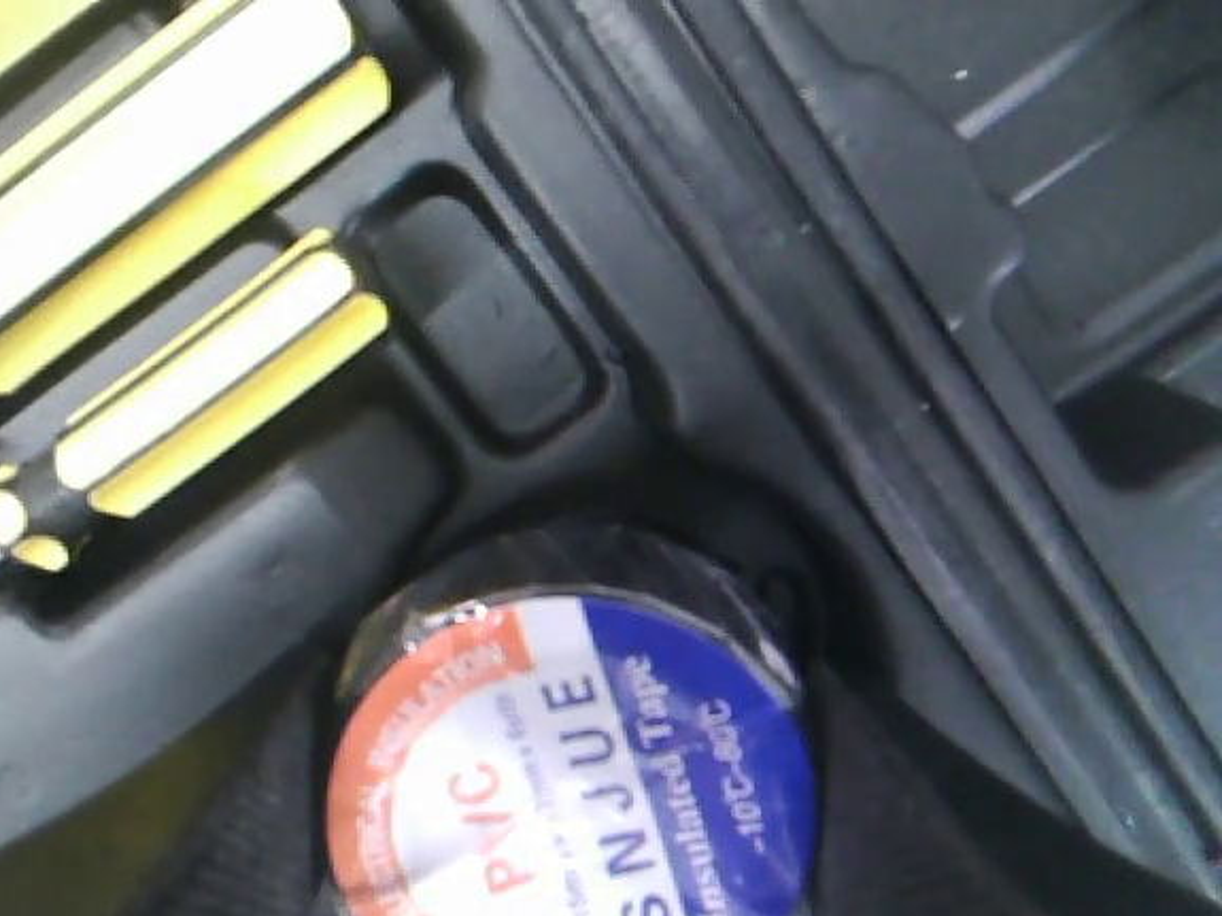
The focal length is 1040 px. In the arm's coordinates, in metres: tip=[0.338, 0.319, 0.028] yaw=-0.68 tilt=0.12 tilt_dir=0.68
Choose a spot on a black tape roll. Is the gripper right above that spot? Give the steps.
Black tape roll: at (574, 798)
Going straight down, the gripper lands at: (553, 759)
Offset right in the picture ≈ 0.001 m
Offset up in the picture ≈ 0.003 m
Picture right, in the arm's axes = (cos(yaw), sin(yaw)) = (cos(-0.68), sin(-0.68)) = (0.778, -0.629)
Picture up, in the arm's axes = (-sin(yaw), cos(yaw)) = (0.629, 0.778)
Move = offset right × picture right + offset up × picture up = 0.001 × (0.778, -0.629) + 0.003 × (0.629, 0.778) = (0.003, 0.002) m
Target = tip + move = (0.338, 0.319) + (0.003, 0.002) = (0.341, 0.321) m
Distance to move = √(0.003² + 0.002²) = 0.004 m
Lined up (within 0.02 m)? 0.004 < 0.02, so yes
